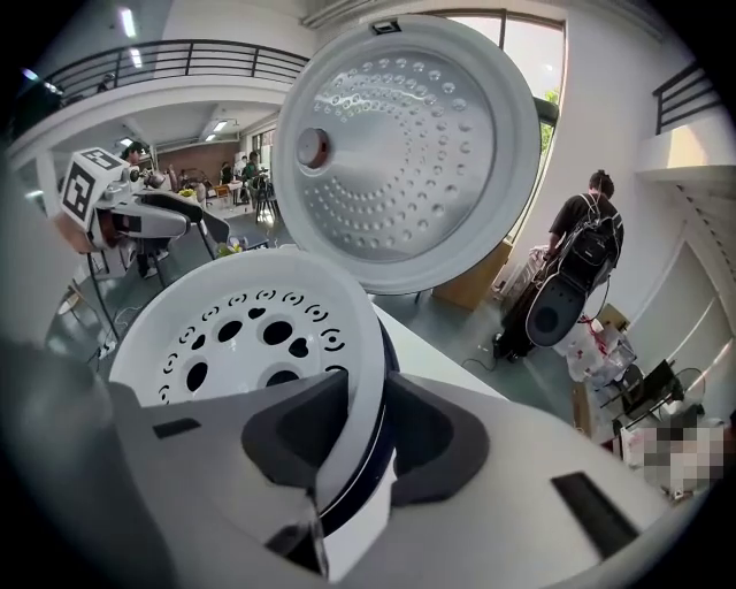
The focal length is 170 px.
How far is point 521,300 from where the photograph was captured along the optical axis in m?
1.39

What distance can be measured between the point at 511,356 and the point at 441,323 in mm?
721

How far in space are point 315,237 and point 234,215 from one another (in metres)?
4.78

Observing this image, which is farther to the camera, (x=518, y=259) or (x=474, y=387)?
(x=518, y=259)

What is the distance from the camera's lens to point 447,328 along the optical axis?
1.51 metres

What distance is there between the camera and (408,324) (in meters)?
1.50

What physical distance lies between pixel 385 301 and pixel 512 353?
1.27 metres

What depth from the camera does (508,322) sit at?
60.69 inches

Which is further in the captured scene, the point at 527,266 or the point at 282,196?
the point at 527,266

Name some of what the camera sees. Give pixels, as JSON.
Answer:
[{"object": "steamer tray", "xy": [231, 335]}]

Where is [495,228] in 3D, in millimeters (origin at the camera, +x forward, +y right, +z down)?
(95, 81, -39)

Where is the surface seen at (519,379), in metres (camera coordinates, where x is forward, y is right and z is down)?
(1.129, 1.297, 0.784)

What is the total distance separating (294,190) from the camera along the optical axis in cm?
18.0

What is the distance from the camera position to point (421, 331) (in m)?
1.46

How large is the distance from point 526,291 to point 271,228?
376.5cm

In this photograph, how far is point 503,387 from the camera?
107.9 centimetres

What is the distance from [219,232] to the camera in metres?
1.09

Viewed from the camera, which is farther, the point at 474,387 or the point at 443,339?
the point at 443,339
